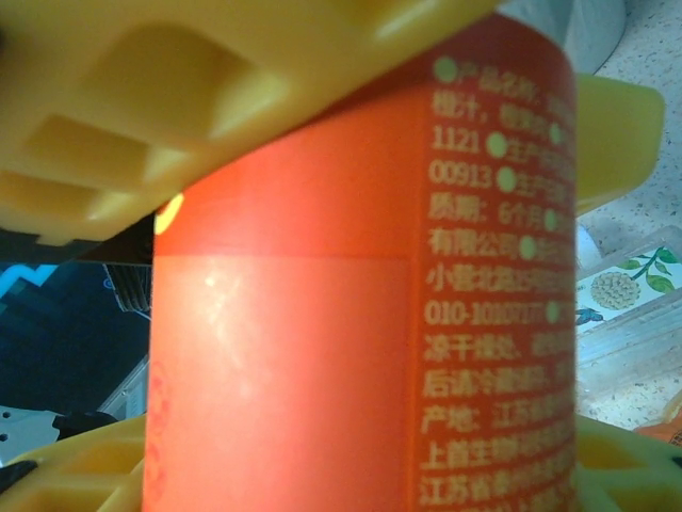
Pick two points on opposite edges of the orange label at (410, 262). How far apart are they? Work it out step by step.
Real span ≈ 5.3 cm
Edges: (155, 262), (574, 262)
Span in the image = 574 - 155 = 419 px
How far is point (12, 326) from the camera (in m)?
0.603
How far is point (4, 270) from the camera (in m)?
0.570
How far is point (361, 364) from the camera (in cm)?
4.2
